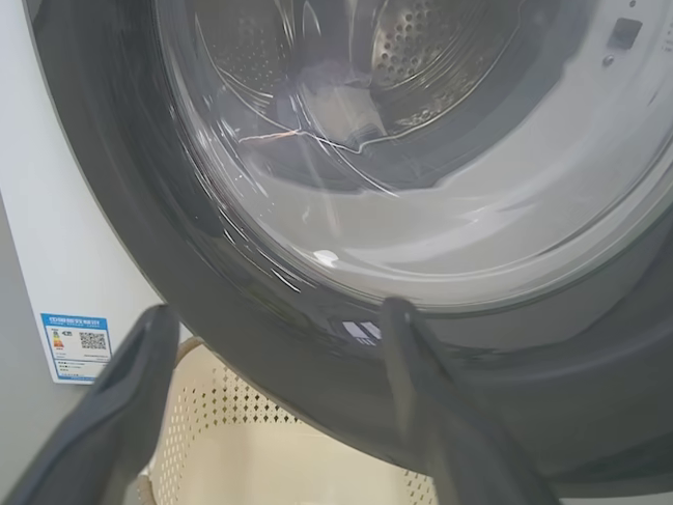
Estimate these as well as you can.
- Depth reading at the basket seen at 274,497?
Options: 0.513 metres | 1.826 metres | 0.784 metres | 1.196 metres
- 0.513 metres
- How far off is the surface at 13,85 from whoever took this picture?
Options: 0.510 metres | 0.337 metres
- 0.337 metres
- The surface at 184,473 closer than the surface at 57,224?
Options: No | Yes
- No
- What's the front-to-back distance from the surface at 17,48 to the surface at 377,504, relative to the camera?
Options: 0.146 metres | 0.207 metres
- 0.207 metres
- Based on this photo, what's the distance between the surface at 17,48 and the basket seen at 274,497?
Options: 0.459 metres | 0.306 metres
- 0.459 metres
- What's the distance from my viewpoint to the surface at 288,451?
Options: 0.301 metres | 0.163 metres | 0.556 metres
- 0.556 metres
